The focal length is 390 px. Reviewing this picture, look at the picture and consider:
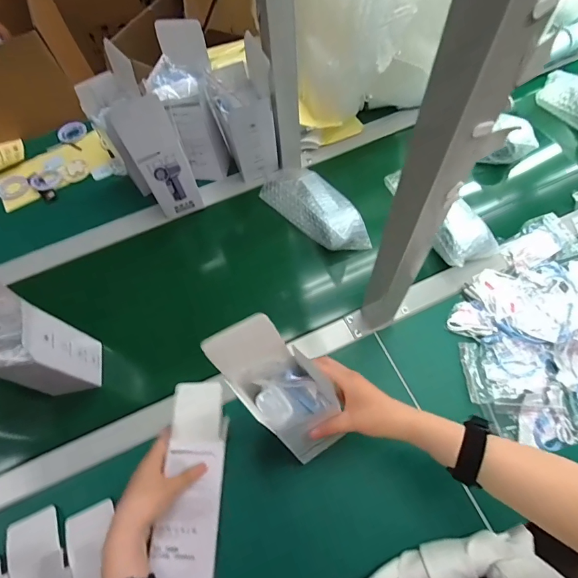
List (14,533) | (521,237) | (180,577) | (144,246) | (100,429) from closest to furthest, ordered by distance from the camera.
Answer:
1. (180,577)
2. (14,533)
3. (521,237)
4. (144,246)
5. (100,429)

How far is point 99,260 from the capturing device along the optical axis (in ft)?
2.279

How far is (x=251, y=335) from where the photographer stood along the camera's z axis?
14.76 inches

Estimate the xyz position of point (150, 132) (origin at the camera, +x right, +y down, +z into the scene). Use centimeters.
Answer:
(-19.8, -22.4, 55.7)

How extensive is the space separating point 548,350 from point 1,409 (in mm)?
969

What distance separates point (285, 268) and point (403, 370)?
576mm

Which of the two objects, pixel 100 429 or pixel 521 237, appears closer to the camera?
pixel 521 237

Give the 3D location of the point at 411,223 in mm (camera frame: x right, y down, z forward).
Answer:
(113, -60, 358)

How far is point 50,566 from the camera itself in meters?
0.470

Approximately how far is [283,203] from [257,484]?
0.444 meters

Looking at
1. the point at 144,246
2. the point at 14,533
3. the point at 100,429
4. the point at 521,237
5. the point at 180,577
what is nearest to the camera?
the point at 180,577

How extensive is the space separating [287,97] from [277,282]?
1.888ft

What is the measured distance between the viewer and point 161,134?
565mm

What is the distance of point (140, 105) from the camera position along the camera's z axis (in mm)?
533

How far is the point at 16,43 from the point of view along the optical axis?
73.7cm

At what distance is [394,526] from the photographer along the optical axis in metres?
0.528

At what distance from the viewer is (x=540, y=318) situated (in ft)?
1.842

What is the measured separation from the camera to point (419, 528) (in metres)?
0.519

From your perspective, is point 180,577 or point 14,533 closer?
point 180,577

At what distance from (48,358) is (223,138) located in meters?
0.448

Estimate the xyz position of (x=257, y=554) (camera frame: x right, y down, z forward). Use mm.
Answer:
(-40, 343, 501)

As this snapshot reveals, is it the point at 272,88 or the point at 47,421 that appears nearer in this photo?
the point at 272,88

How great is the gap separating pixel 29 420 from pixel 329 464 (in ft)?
2.069
